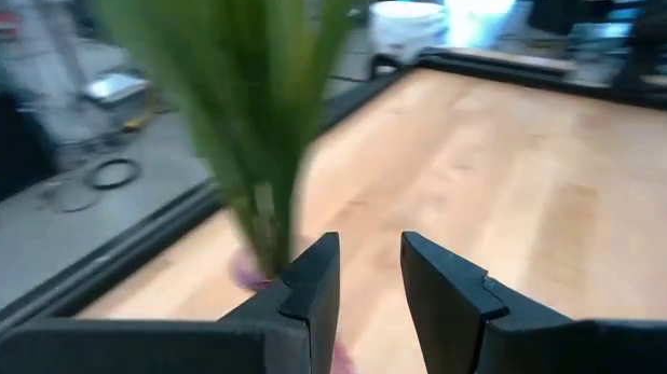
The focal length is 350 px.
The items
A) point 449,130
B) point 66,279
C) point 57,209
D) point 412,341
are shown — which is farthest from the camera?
point 57,209

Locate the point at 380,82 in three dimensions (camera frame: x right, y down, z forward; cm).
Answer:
(8.8, -19.5, 65.4)

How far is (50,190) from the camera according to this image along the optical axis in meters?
1.920

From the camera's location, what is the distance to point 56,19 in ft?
7.918

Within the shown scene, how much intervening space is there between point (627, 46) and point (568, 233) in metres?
0.421

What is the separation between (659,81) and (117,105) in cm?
290.1

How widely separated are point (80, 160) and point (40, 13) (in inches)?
41.88

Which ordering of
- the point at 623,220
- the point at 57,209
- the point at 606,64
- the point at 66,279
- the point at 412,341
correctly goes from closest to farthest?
the point at 412,341
the point at 66,279
the point at 623,220
the point at 606,64
the point at 57,209

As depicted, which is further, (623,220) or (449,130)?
(449,130)

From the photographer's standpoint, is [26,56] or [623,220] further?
[26,56]

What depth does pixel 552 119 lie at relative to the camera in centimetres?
54.3

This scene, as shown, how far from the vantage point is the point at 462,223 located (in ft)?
1.199

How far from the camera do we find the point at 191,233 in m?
0.369

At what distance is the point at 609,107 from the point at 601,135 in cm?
11.3

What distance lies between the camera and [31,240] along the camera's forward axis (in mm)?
1617

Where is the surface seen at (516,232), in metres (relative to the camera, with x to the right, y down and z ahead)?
(0.186, 0.046, 0.352)

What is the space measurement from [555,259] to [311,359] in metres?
0.337

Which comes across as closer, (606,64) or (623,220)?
(623,220)

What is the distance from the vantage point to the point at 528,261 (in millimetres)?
322

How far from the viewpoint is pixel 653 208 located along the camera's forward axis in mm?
370

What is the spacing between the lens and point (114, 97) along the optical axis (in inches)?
97.55

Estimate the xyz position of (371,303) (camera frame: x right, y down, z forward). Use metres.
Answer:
(0.033, 0.099, 0.295)

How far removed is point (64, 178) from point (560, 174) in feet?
7.932
